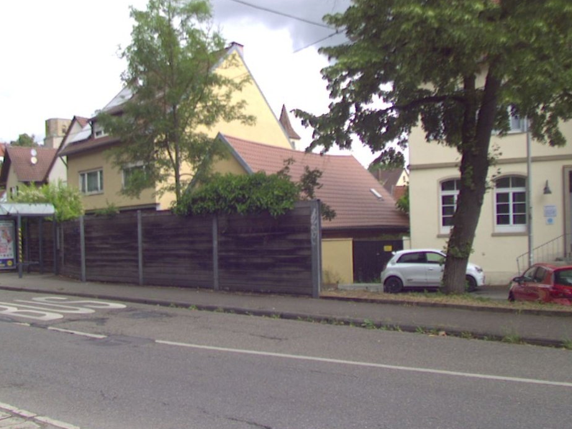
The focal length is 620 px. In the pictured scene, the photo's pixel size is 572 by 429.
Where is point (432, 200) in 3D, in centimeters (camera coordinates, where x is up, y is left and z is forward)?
(51, -570, 2552)

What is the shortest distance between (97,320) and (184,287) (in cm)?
430

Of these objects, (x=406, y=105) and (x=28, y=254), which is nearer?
(x=406, y=105)

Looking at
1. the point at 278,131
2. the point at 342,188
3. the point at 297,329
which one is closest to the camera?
the point at 297,329

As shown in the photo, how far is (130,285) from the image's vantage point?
17.4m

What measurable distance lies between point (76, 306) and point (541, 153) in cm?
1826

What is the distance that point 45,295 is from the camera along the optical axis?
16.4m

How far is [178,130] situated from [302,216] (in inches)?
220

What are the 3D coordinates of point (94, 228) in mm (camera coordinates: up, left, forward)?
(-418, 5967, 18665)

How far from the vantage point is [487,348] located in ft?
27.8

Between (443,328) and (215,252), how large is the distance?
7.11 meters

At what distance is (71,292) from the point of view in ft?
52.5

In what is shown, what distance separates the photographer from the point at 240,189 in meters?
14.4

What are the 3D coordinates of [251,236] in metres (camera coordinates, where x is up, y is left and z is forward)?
(-0.51, 0.84, 14.52)

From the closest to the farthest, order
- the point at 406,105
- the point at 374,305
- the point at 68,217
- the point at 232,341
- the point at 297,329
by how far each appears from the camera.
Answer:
1. the point at 232,341
2. the point at 297,329
3. the point at 374,305
4. the point at 406,105
5. the point at 68,217

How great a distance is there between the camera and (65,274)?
21324 mm

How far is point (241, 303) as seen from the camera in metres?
13.0

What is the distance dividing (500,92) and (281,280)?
606 centimetres

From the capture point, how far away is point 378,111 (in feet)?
52.5

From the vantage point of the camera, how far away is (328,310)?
11507 mm

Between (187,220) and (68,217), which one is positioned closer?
(187,220)

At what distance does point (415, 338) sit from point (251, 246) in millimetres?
6085
